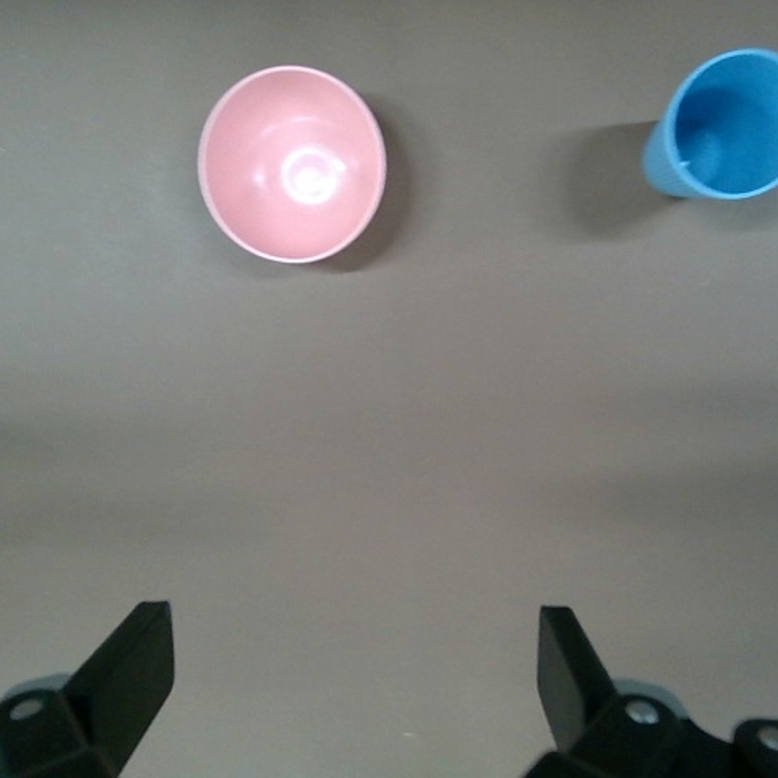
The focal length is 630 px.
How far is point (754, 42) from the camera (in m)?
0.449
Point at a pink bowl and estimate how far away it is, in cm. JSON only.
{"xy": [292, 166], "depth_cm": 49.5}
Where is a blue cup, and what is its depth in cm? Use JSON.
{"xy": [735, 130], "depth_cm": 43.0}
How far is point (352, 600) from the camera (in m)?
0.563
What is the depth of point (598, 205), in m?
0.481
